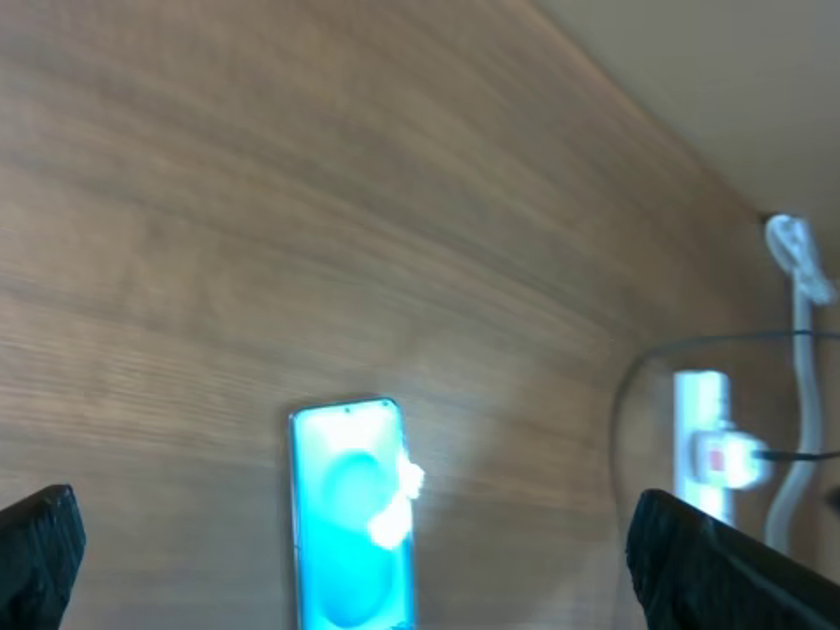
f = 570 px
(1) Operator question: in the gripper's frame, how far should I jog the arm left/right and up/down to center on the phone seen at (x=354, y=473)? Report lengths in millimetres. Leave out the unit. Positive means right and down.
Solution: (-5, 138)
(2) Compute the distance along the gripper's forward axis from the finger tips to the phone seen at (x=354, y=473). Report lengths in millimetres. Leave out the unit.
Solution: 167
